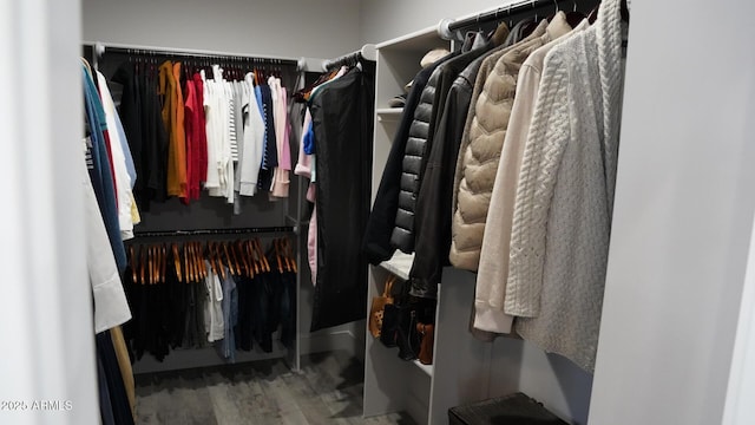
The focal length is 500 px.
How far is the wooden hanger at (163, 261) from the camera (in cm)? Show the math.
Endpoints: (165, 244), (162, 282)
True span: about 21.9 cm
Apparent span = sqrt((165 - 162)^2 + (282 - 244)^2) = 38 px
Distance from the camera = focal length * true span / apparent span = 500 * 21.9 / 38 = 288.2 cm
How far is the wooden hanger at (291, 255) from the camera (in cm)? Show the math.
Endpoints: (287, 237), (292, 272)
True span: about 22.4 cm
Apparent span = sqrt((292 - 287)^2 + (272 - 237)^2) = 35 px
Distance from the camera = focal length * true span / apparent span = 500 * 22.4 / 35 = 320.0 cm
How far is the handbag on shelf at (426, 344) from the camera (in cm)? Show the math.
Endpoints: (426, 324), (426, 365)
True span: about 16.8 cm
Apparent span = 365 - 324 = 41 px
Distance from the camera = focal length * true span / apparent span = 500 * 16.8 / 41 = 204.9 cm
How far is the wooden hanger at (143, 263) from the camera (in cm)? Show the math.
Endpoints: (144, 247), (142, 283)
True span: about 21.0 cm
Apparent span = sqrt((144 - 142)^2 + (283 - 247)^2) = 36 px
Distance from the camera = focal length * true span / apparent span = 500 * 21.0 / 36 = 291.7 cm
